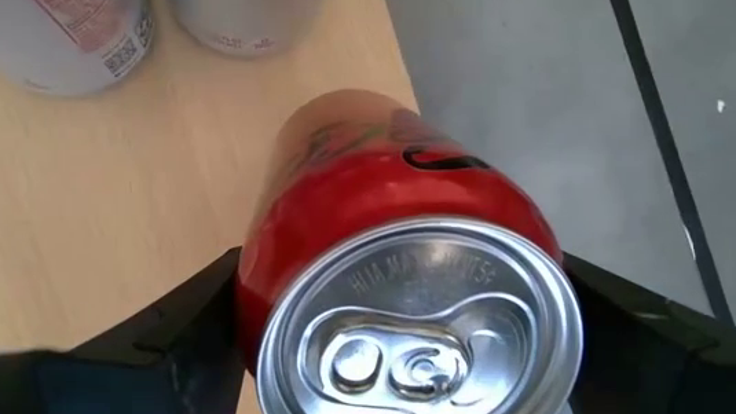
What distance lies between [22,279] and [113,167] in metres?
0.054

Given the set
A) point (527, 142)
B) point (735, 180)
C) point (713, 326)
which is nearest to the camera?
point (713, 326)

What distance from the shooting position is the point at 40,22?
11.4 cm

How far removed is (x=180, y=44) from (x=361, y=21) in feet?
0.268

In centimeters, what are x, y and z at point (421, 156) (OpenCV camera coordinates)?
(0.9, -0.9, 8.0)

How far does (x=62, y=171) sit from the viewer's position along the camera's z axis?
0.171 meters

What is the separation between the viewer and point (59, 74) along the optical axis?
0.145 metres

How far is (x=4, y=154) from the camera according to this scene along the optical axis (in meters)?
0.166

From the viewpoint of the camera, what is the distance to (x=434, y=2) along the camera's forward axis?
120.8cm

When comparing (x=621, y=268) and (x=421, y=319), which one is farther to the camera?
(x=621, y=268)

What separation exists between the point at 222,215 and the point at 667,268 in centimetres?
155.4

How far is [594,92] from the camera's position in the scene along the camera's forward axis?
1337 mm

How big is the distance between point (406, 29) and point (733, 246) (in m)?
1.258

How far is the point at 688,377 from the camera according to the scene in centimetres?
6.2

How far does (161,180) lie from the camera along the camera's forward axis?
0.182 m

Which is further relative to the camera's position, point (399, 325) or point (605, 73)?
point (605, 73)

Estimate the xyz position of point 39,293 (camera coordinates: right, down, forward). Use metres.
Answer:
(-0.128, 0.034, 0.167)

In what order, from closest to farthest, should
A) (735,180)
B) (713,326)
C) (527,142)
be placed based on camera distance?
1. (713,326)
2. (527,142)
3. (735,180)

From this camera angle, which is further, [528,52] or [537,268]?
[528,52]

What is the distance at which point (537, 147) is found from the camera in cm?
127.6

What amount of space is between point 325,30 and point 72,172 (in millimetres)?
123

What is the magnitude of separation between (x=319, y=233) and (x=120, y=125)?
0.147m

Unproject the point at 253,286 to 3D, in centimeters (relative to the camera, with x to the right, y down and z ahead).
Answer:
(-2.0, 1.4, 7.7)
